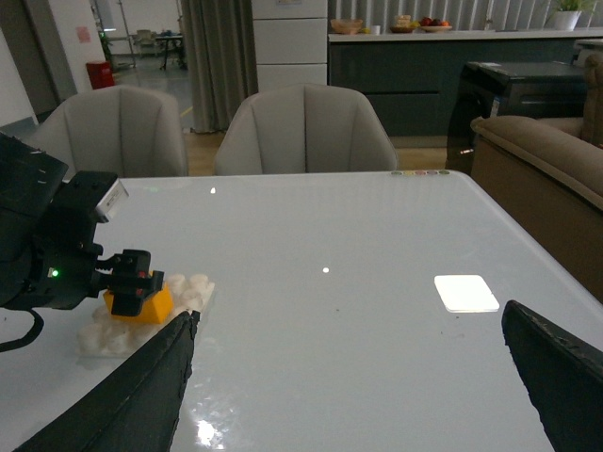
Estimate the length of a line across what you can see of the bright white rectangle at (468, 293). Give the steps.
Actual size ~ 7.3 cm
Endpoints: (439, 293), (492, 293)
Apparent size = 492 - 439 = 53 px
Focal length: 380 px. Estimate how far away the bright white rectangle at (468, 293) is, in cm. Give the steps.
Depth = focal length * actual size / apparent size = 380 * 7.3 / 53 = 52.3 cm
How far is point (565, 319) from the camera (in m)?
0.468
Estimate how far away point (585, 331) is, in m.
0.450
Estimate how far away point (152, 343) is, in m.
0.086
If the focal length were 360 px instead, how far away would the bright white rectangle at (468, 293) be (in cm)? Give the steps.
Depth = focal length * actual size / apparent size = 360 * 7.3 / 53 = 49.6 cm
